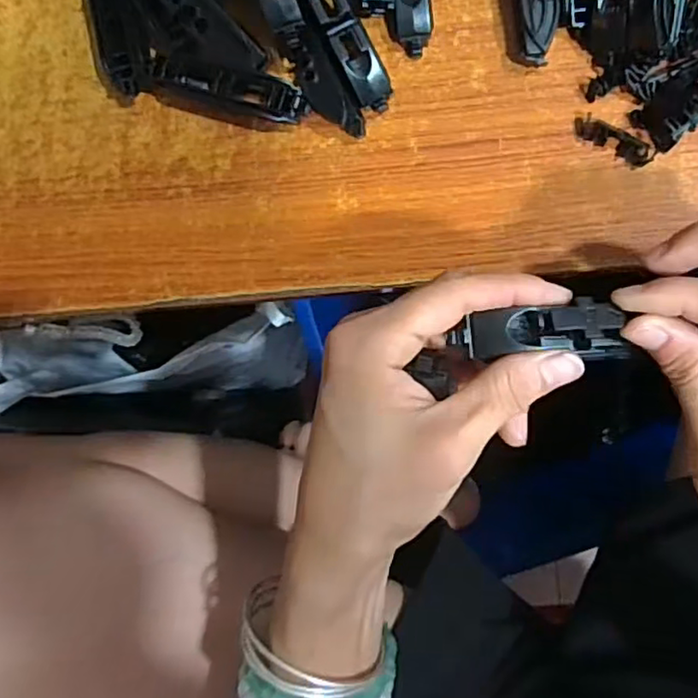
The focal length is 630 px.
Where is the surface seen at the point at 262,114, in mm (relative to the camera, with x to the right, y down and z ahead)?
(-41, -116, 300)

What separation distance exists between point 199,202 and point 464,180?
5.10 inches

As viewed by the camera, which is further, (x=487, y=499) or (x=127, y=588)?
(x=487, y=499)

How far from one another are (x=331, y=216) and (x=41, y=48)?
0.589ft

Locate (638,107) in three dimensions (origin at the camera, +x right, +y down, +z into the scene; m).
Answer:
(0.131, -0.109, 0.255)

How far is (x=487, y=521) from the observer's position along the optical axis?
55.9 cm

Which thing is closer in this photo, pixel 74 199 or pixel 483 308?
pixel 483 308

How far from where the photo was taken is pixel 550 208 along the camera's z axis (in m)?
0.27

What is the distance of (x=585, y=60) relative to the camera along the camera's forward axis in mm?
262

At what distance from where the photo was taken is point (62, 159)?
32.6 cm

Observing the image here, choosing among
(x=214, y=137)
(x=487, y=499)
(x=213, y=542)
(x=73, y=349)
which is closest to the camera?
(x=214, y=137)

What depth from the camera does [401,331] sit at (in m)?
0.20

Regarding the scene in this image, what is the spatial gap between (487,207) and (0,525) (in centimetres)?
25.8

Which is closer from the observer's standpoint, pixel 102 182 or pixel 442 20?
pixel 442 20

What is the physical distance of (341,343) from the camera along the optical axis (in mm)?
207

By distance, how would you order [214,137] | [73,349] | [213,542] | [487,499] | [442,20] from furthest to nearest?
[73,349]
[487,499]
[213,542]
[214,137]
[442,20]

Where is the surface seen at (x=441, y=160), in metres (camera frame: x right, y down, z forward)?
(0.044, -0.089, 0.281)

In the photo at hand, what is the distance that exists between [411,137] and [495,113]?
41 millimetres

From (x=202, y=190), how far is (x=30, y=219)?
0.09m

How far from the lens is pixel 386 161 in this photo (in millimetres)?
287

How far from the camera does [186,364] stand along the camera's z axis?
2.192 feet

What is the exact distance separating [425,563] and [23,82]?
37.1 centimetres

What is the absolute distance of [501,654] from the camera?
1.308 feet
